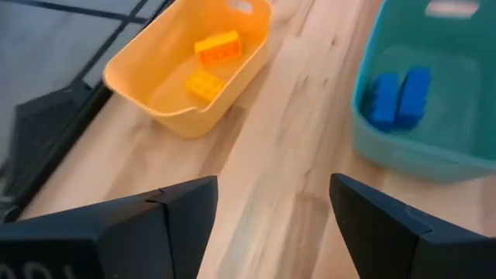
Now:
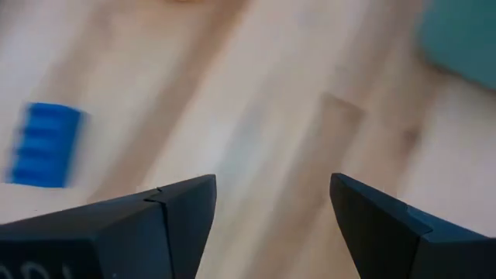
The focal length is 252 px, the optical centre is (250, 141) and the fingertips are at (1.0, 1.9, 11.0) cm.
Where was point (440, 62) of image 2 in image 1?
[373, 160]
